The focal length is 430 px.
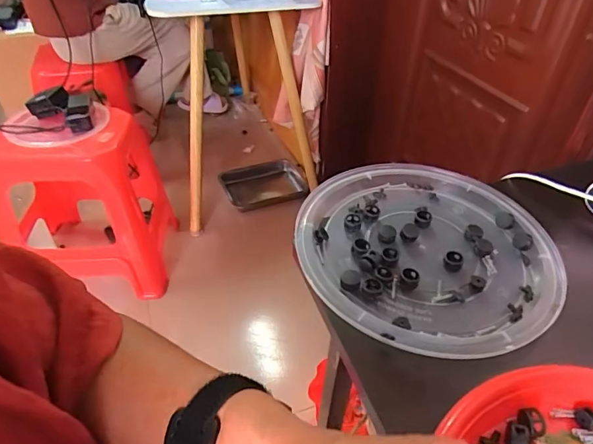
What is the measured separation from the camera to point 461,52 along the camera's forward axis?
104.2cm

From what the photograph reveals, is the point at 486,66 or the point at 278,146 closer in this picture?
the point at 486,66

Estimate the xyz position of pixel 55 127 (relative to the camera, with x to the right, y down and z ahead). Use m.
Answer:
(-0.586, -0.233, 1.050)

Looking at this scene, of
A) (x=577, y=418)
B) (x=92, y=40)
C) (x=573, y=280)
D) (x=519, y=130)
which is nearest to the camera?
(x=577, y=418)

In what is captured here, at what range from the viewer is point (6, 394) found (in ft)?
0.696

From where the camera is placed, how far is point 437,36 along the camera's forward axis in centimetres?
130.8

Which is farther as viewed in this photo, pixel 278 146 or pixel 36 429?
pixel 278 146

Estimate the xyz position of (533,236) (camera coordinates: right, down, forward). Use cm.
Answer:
(22.9, 1.4, 40.3)

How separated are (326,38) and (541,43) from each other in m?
0.616

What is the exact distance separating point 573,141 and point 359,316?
0.536 metres

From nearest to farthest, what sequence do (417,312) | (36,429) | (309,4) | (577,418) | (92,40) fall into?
(36,429) < (577,418) < (417,312) < (309,4) < (92,40)

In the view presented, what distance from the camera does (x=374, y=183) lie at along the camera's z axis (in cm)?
47.2

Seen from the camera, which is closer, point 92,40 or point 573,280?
point 573,280

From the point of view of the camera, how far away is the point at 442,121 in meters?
1.254

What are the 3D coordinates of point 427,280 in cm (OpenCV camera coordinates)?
(11.5, 5.0, 36.9)

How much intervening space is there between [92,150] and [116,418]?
90.9 cm

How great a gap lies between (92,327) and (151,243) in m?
1.060

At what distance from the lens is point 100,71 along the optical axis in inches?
54.34

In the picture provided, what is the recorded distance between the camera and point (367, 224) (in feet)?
1.392

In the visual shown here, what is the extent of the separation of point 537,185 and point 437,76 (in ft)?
2.634

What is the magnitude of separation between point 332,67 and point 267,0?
0.295m

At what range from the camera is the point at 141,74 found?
1.522m

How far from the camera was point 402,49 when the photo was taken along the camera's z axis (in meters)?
1.375
